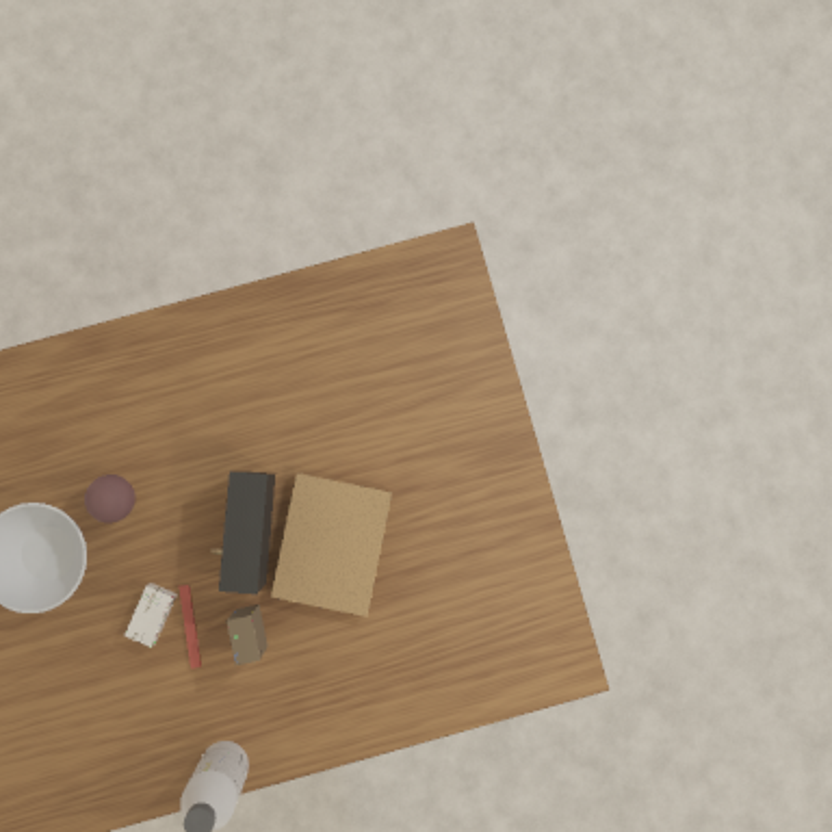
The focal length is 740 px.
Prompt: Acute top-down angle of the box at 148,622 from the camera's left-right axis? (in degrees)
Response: 67

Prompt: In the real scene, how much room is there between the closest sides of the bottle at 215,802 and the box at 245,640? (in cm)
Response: 10.7

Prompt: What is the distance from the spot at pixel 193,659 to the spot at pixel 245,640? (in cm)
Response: 10.2

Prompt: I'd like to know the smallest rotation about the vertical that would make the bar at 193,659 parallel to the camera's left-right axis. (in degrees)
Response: 80

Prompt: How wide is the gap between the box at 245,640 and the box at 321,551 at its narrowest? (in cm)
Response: 2.0

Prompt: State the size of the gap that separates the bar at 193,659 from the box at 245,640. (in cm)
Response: 5.1

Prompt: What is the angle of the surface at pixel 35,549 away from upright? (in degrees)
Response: 89

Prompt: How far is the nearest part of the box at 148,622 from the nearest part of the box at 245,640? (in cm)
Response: 7.3

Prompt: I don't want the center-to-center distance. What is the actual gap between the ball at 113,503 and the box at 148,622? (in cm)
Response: 8.2

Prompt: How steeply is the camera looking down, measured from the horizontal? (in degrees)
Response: 84

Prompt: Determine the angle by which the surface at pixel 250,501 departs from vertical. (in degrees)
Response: 90

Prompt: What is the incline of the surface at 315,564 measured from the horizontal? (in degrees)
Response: 0

